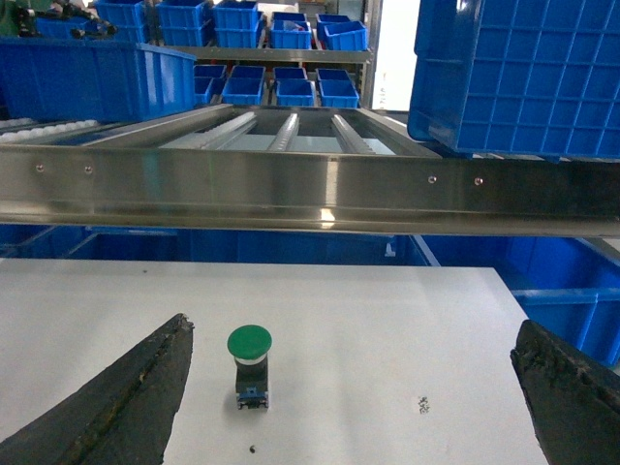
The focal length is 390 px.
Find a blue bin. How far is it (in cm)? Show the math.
Pixel: (126, 81)
Endpoints: (95, 119), (98, 41)
Span in the image = √((98 - 95)² + (119 - 41)²) = 78 px
Real span ≈ 17.8 cm
Distance from the camera = focal length · real span / span in the image = 390 · 17.8 / 78 = 89.0 cm
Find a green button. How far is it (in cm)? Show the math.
Pixel: (250, 339)
Endpoints: (228, 342), (271, 342)
Span in the image = 271 - 228 = 43 px
Real span ≈ 3.7 cm
Distance from the camera = focal length · real span / span in the image = 390 · 3.7 / 43 = 33.6 cm
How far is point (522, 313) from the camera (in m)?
0.497
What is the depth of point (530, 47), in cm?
39.1
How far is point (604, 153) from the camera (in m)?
0.441
